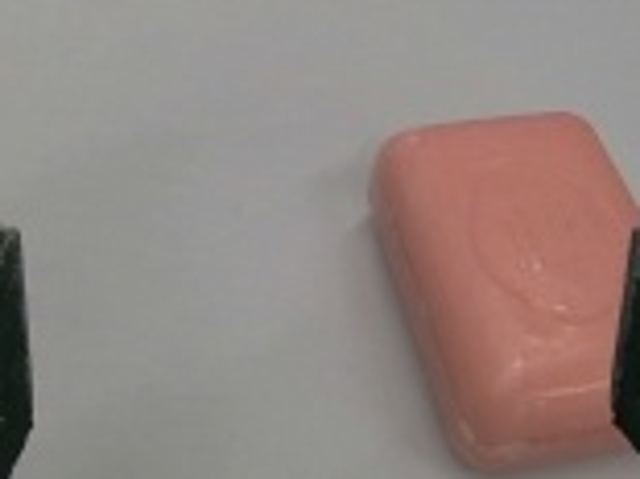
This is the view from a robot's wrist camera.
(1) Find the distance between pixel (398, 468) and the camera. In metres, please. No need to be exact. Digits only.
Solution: 0.19
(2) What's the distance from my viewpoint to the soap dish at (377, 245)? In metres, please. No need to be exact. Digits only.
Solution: not in view
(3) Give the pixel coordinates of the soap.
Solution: (509, 282)
